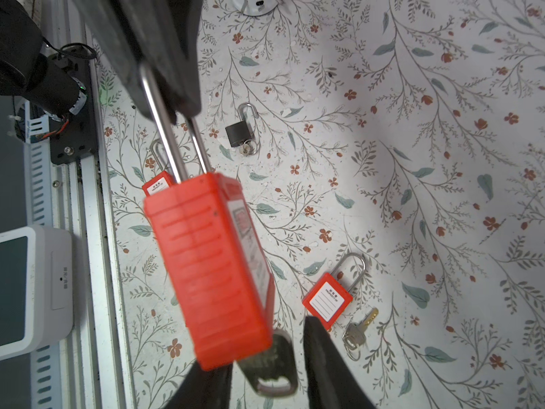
[request] For the spot at pixel 315,244 and the spot at pixel 274,41, whose distance to the camera is larger?
[reply] the spot at pixel 274,41
[request] What is the true 3D distance from the spot at pixel 360,113 to the spot at pixel 386,185? Round it. Write numbers in words.
[reply] ten centimetres
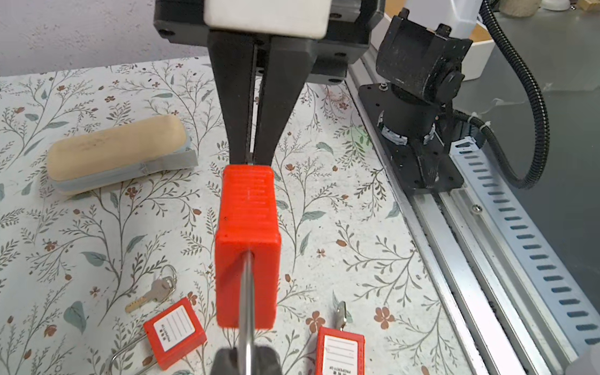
[request] For the spot at pixel 284,50 and the spot at pixel 363,39, whose distance to the camera is larger?
[reply] the spot at pixel 363,39
[request] What is the true 3D distance from the spot at pixel 475,370 to the spot at pixel 363,39? Round it. Write numbers in words.
[reply] twenty-nine centimetres
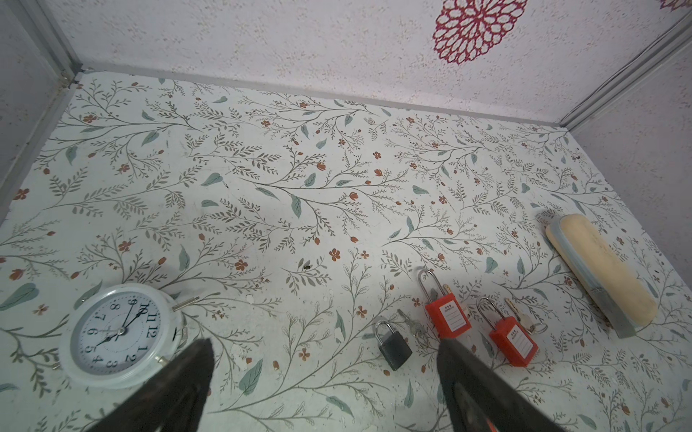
[request] For the spot at pixel 284,389 and the spot at pixel 308,72, whose distance to the camera is larger?
[reply] the spot at pixel 308,72
[request] What is the true 3D distance from the spot at pixel 284,389 to the spot at pixel 117,278? Round it. Write numbers in words.
[reply] twenty-two centimetres
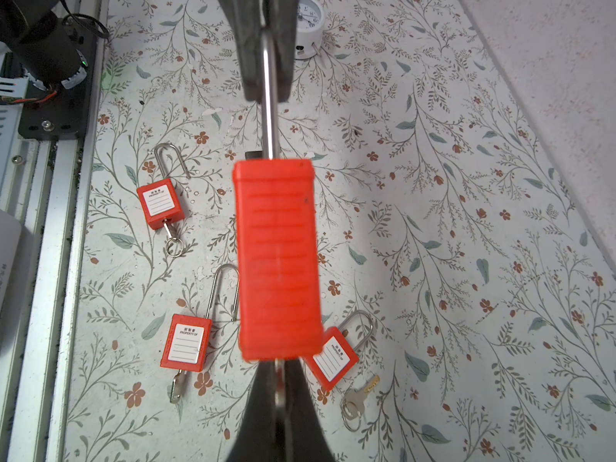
[request] What is the true 3D distance from the spot at pixel 502,430 to the spot at pixel 34,51? Round it. Write numbers in words.
[reply] sixty-five centimetres
